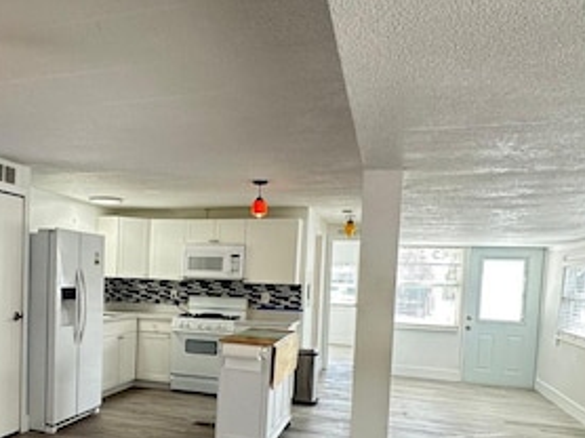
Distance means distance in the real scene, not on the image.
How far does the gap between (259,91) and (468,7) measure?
4.99 feet

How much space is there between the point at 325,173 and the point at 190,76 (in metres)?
2.50

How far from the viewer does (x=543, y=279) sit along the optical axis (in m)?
8.88

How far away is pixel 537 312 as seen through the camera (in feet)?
29.1

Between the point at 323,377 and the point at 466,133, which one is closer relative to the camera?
the point at 466,133

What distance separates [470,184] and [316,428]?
2.90 m

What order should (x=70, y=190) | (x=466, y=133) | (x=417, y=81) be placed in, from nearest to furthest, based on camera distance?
(x=417, y=81) < (x=466, y=133) < (x=70, y=190)

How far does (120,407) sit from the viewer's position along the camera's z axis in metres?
5.57

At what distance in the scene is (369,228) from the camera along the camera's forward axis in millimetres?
3123

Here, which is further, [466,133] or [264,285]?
[264,285]

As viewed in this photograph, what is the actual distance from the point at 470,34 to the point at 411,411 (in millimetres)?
5834

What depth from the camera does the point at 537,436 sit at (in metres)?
6.05

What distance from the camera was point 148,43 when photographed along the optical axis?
7.23 feet

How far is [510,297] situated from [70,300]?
661cm

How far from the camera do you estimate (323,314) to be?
8809mm

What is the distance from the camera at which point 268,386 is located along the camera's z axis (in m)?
4.40

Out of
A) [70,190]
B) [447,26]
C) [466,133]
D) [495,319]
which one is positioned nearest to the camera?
[447,26]

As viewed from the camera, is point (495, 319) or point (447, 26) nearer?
point (447, 26)

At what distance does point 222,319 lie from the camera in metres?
6.80

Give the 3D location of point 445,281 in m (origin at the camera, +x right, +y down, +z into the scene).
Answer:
(2.21, 1.05, 9.31)

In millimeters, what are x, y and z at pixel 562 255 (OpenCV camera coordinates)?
(3330, 593, 8271)

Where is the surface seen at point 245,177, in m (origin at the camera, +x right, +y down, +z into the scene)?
(-0.47, -0.34, 5.08)

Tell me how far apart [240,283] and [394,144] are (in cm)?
481
